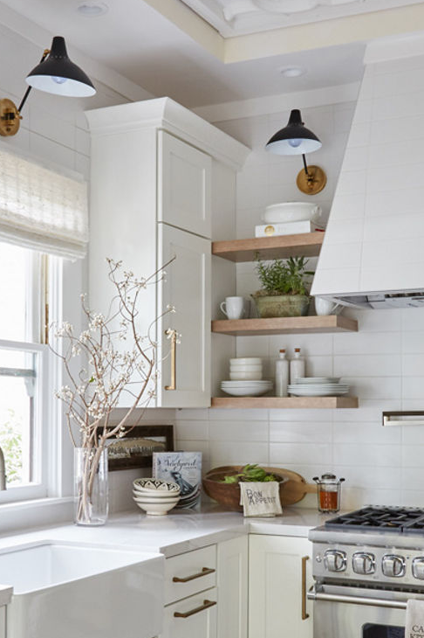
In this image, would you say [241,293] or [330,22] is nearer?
[330,22]

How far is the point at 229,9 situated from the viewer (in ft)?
10.9

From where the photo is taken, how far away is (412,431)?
3.54m

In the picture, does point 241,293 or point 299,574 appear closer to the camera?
point 299,574

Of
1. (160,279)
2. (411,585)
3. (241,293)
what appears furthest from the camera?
(241,293)

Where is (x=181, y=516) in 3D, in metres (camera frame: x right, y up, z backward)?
(-0.13, -0.83, -3.46)

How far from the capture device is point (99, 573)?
7.58ft

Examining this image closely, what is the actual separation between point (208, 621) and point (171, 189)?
67.9 inches

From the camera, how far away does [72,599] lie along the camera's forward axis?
2184mm

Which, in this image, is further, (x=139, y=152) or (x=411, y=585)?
(x=139, y=152)

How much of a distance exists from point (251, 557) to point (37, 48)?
7.01 ft

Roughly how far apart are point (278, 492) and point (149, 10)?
1940 mm

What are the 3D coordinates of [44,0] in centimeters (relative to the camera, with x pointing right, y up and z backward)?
(-59, 113, -306)

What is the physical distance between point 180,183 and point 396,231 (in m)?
0.96

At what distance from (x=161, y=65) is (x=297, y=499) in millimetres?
1980

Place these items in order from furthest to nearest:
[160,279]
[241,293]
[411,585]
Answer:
[241,293] > [160,279] > [411,585]

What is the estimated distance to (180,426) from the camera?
13.4ft

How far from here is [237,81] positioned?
3.82 m

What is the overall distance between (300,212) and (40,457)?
1.53 metres

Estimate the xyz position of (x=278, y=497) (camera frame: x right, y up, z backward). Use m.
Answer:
(0.28, -0.74, -3.41)

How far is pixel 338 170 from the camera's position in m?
3.88

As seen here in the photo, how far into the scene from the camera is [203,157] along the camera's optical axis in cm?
374

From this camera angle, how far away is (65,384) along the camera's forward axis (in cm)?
333
